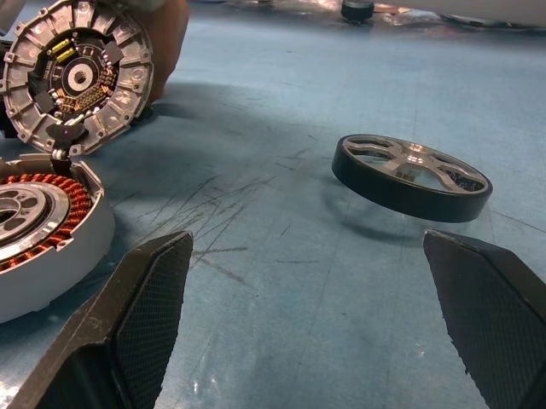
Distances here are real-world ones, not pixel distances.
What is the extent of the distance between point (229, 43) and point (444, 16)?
0.38 m

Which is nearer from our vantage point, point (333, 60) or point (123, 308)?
point (123, 308)

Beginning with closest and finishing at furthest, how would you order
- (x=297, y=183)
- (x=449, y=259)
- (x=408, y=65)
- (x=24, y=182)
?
(x=449, y=259) < (x=24, y=182) < (x=297, y=183) < (x=408, y=65)

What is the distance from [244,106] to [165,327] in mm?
253

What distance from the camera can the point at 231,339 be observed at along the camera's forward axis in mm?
138

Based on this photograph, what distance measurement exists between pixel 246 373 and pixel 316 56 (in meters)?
0.38

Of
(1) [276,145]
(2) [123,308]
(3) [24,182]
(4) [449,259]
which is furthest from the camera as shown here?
(1) [276,145]

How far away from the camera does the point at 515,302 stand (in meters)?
0.06

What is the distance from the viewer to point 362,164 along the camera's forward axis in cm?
17.1

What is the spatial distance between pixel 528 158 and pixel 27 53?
34.6 centimetres

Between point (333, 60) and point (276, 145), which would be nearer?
point (276, 145)

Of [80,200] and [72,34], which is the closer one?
[80,200]

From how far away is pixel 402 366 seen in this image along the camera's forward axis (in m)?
0.13

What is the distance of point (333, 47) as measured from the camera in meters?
0.44

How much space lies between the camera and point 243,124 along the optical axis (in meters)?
0.28

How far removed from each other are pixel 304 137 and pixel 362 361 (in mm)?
173

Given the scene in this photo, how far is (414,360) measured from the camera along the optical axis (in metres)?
0.13

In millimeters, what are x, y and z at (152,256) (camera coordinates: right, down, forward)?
(-26, 11, 75)

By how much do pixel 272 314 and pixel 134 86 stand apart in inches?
5.72

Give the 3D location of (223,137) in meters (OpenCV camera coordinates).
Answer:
(-0.035, -0.053, 0.261)

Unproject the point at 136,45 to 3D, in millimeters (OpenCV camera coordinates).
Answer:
(-73, -89, 185)

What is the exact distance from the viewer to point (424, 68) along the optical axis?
0.39 m

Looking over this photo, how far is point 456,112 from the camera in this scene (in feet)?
1.01
